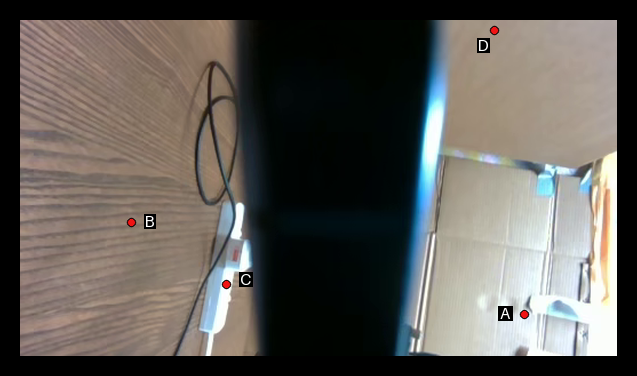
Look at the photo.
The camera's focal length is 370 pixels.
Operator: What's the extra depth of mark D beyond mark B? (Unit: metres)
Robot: Roughly 0.14 metres
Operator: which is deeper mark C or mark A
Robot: Mark A
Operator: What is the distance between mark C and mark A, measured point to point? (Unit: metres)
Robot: Roughly 0.77 metres
